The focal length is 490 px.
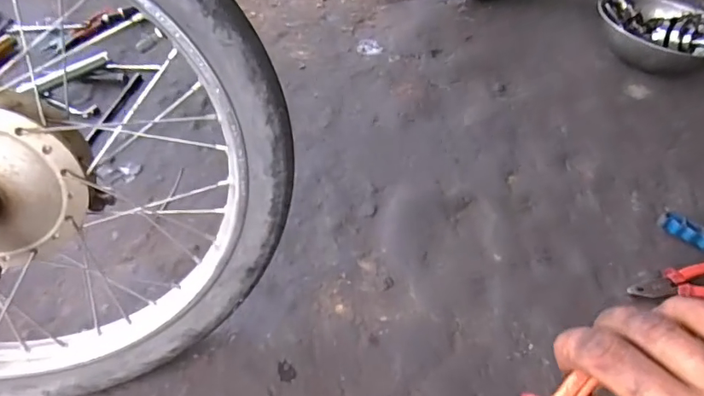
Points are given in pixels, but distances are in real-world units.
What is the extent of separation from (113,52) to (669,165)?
112.8 cm

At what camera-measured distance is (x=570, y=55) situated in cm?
97.6

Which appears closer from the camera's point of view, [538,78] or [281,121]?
[281,121]

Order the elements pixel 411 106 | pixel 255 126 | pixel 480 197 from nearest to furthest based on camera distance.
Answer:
pixel 255 126 < pixel 480 197 < pixel 411 106

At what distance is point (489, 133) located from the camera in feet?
2.84

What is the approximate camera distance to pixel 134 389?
1.908 ft

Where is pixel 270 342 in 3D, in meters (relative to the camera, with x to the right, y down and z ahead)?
(-0.102, 0.181, 0.619)

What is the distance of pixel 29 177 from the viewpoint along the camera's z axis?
0.43 metres

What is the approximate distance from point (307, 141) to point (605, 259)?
504 millimetres

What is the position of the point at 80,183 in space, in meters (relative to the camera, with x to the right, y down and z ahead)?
(-0.248, -0.014, 0.451)

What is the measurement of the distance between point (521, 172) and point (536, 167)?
0.03m

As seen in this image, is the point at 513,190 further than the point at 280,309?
Yes

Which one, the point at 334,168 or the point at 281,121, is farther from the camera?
the point at 334,168

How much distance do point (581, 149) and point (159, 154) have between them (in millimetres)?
729

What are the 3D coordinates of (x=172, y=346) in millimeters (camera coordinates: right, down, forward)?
(-205, 169, 568)

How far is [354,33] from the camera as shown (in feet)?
3.52

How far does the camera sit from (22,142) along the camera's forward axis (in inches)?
16.45

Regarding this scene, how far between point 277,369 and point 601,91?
787 mm

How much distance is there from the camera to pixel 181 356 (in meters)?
0.60

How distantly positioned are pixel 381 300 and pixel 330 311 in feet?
0.23

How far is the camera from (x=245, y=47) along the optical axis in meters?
0.43

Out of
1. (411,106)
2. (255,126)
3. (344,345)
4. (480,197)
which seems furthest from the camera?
(411,106)

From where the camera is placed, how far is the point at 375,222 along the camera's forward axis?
744mm
